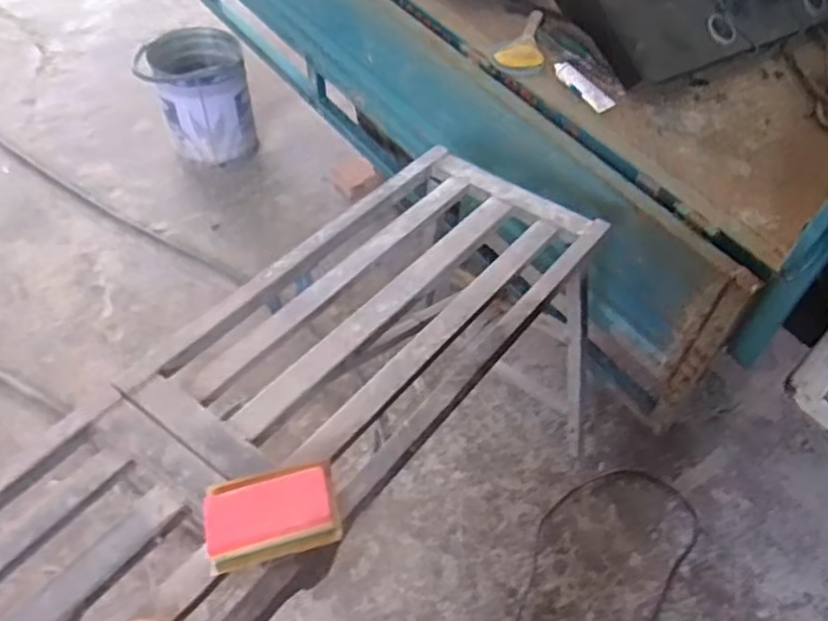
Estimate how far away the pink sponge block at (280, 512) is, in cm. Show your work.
Edge pixels: (204, 533), (337, 504)
True span ~ 15.0 cm
Span in the image = sqrt((337 - 204)**2 + (533 - 504)**2) = 136 px
Focal length ~ 700 px
Depth = focal length * true span / span in the image = 700 * 15.0 / 136 = 77.2 cm
